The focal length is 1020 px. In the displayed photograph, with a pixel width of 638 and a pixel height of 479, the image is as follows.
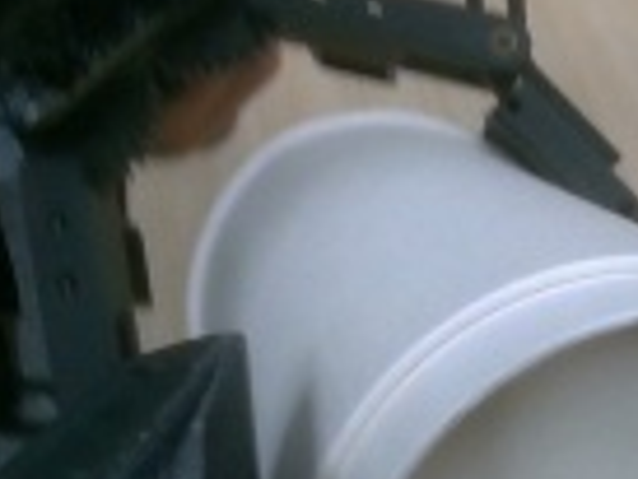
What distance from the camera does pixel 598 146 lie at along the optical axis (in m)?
0.175

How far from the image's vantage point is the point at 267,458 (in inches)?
3.79

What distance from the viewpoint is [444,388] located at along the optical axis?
8.9 centimetres

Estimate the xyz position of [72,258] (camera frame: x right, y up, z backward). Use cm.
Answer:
(-3.8, -0.3, -17.4)

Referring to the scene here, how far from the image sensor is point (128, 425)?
0.256 ft

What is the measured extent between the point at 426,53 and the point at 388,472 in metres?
0.105

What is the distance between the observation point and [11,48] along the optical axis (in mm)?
166

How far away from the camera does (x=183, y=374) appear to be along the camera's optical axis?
86mm

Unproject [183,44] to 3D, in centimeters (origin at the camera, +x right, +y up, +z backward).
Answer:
(-2.1, 3.2, -17.9)

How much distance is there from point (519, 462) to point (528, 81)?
0.097 meters

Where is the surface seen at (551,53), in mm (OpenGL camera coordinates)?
(79, 63, -341)

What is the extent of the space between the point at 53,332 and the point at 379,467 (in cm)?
9.8

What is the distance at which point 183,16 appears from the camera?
0.176 m

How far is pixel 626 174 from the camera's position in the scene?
29.7cm

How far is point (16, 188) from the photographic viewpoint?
177 mm
